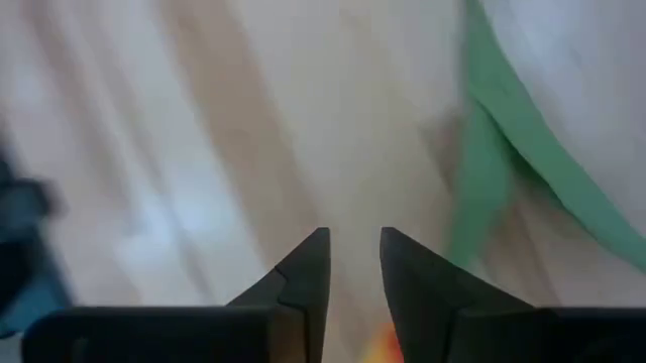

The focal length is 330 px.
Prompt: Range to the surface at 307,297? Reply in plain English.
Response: Around 6.2 centimetres.

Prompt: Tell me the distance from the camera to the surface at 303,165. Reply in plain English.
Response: It's 14.5 centimetres away.

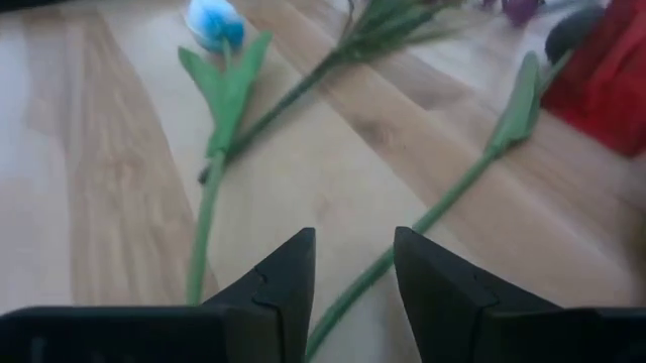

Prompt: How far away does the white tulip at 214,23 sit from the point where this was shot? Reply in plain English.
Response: I'd say 21.0 centimetres.

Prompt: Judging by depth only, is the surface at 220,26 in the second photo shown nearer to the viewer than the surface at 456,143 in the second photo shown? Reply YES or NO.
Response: NO.

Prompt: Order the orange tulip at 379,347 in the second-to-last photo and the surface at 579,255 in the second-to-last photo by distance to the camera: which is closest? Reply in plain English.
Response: The surface at 579,255 in the second-to-last photo sits closer.

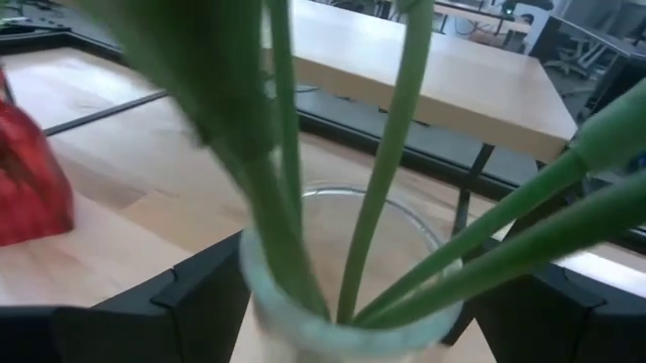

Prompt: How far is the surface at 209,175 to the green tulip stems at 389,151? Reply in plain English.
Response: About 27.1 centimetres apart.

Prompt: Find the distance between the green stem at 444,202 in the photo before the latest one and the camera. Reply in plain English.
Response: The depth is 13.9 centimetres.

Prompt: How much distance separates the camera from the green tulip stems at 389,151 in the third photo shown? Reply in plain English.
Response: About 7.0 centimetres from the camera.

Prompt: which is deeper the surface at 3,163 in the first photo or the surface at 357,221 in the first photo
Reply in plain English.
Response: Probably the surface at 3,163 in the first photo.

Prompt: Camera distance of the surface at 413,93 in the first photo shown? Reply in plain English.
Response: Depth: 12.7 centimetres.

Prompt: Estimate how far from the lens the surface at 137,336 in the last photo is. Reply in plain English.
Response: About 4.9 centimetres from the camera.

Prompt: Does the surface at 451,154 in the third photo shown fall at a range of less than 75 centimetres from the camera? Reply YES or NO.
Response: YES.

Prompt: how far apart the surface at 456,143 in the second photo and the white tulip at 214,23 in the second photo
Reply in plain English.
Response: Just about 16.7 centimetres.

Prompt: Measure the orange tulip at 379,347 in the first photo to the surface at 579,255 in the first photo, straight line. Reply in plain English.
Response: Best guess: 8.6 centimetres.

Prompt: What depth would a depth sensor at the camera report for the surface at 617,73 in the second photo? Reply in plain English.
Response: Depth: 14.9 centimetres.

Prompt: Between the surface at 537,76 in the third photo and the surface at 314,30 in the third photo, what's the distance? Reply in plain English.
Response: Around 15.5 centimetres, point to point.

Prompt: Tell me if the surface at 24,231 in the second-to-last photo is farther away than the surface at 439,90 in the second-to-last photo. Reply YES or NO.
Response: NO.

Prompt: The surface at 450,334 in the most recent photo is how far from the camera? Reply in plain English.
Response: Its depth is about 20.6 centimetres.

